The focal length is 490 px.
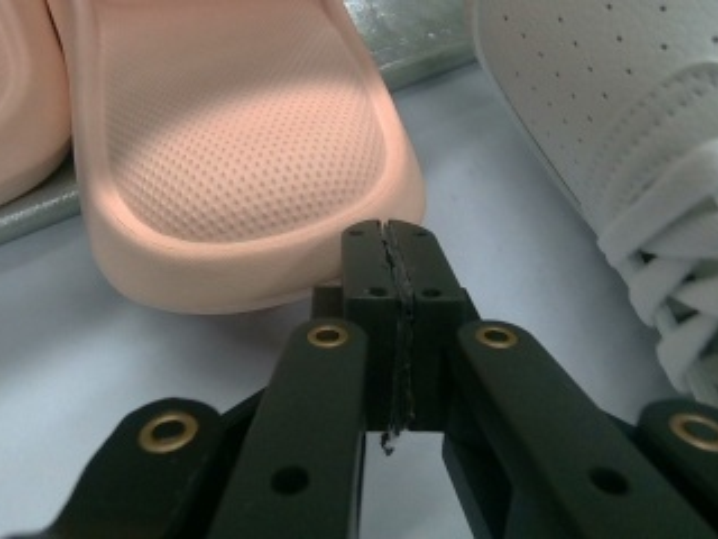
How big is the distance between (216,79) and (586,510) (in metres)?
0.14

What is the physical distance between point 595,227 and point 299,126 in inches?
3.22

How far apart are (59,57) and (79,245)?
2.56 inches

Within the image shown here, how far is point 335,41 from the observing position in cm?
15.1

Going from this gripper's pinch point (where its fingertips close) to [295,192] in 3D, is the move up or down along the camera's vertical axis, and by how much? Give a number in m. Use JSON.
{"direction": "up", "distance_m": 0.020}

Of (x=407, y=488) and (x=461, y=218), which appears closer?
(x=407, y=488)

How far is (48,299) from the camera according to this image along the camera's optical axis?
13.9cm

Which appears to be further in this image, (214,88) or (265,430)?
(214,88)

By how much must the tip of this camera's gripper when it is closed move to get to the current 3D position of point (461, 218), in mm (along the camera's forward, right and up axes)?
(54, 26, 19)

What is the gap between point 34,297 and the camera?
0.14 m

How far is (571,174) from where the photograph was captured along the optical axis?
131mm

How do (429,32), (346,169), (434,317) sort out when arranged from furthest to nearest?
1. (429,32)
2. (346,169)
3. (434,317)

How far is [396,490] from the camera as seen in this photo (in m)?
0.12

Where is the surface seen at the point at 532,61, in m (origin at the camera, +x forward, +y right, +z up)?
(0.126, 0.045, 0.053)

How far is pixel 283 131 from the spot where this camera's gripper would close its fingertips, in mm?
49

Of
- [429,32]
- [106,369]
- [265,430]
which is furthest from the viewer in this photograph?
[429,32]

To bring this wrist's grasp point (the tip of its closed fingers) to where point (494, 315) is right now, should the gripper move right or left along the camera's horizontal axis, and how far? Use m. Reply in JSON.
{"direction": "right", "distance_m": 0.032}

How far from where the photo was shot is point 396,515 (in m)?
0.12

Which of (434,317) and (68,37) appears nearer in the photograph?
(434,317)

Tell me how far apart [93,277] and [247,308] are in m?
0.06

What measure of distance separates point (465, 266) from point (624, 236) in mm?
53

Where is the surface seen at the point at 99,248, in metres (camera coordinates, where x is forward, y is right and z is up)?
(0.115, -0.062, 0.005)

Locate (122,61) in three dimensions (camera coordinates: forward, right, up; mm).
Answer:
(145, -71, 63)

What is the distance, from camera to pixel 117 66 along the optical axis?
0.473ft

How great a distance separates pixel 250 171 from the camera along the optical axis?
0.384 feet

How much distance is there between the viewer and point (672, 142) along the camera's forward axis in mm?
93
